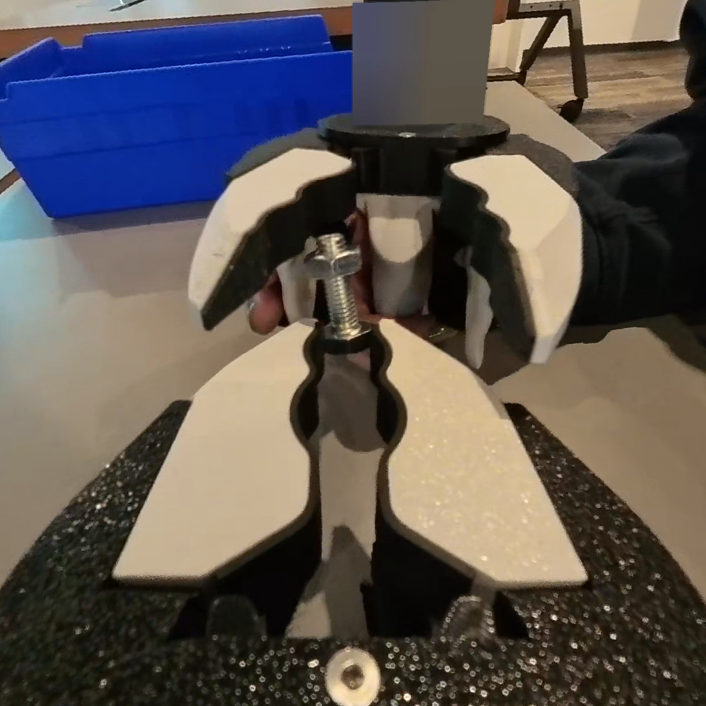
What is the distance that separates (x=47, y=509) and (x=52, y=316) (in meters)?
0.149

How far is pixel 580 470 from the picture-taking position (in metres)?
0.081

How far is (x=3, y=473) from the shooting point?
0.202m

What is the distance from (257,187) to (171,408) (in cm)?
7.0

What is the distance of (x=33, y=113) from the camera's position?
33.0 centimetres

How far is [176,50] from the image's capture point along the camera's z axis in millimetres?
485

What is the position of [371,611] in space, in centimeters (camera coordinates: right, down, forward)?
(0.6, 8.7, 15.4)

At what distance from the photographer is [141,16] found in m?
0.654

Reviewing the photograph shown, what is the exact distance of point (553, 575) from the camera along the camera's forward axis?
64 millimetres

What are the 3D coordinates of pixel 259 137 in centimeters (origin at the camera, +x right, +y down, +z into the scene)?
(-7.7, -17.3, 37.2)

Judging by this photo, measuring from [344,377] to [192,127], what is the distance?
0.252m

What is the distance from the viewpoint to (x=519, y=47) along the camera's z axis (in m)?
3.372

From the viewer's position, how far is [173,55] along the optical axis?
0.487 meters

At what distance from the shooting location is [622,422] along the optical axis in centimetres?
20.9

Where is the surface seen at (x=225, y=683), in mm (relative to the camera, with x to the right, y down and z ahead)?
(-14, 35, 48)
